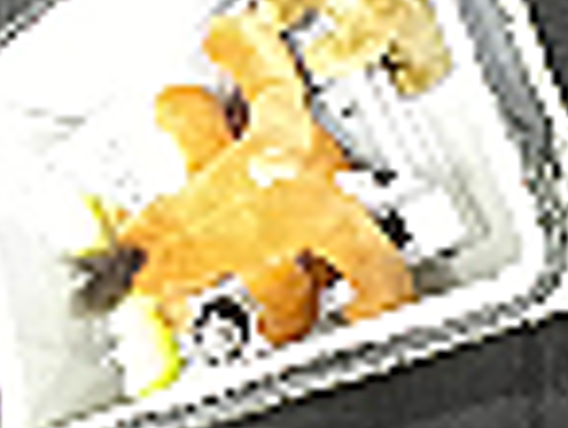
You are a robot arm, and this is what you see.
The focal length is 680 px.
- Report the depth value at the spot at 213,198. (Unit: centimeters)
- 39.6 cm
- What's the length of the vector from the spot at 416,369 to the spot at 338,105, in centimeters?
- 20.7 cm
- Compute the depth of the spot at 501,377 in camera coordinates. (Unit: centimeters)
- 46.0 cm
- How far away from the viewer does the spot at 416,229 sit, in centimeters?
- 43.6 cm
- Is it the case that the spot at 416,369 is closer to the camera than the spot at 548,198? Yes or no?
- no
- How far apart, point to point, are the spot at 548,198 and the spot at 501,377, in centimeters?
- 21.3 cm
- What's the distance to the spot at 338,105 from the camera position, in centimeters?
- 42.7 cm
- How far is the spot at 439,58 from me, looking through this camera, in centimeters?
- 44.9 cm
